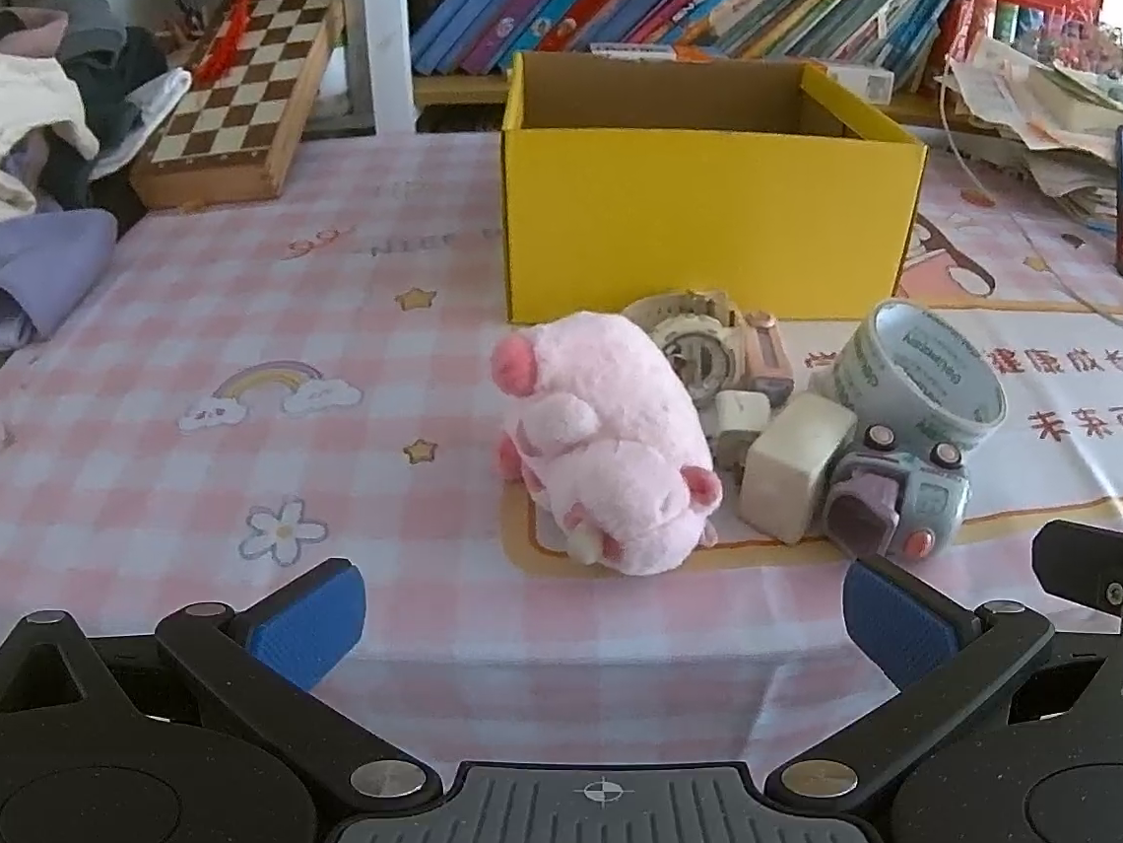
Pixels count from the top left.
<question>To put the blue-grey toy car at the image centre by turning the camera, should the camera turn left or right?</question>
<answer>right</answer>
<question>Seen from the camera, does reaching the blue-grey toy car from its left put the hand between the cream wristwatch and the blue-grey toy car?</question>
<answer>yes</answer>
<question>A person facing the same way as the camera: which side of the white block seen at (792, 470) is the pink plush pig on for them, left or right?</question>
<answer>left</answer>
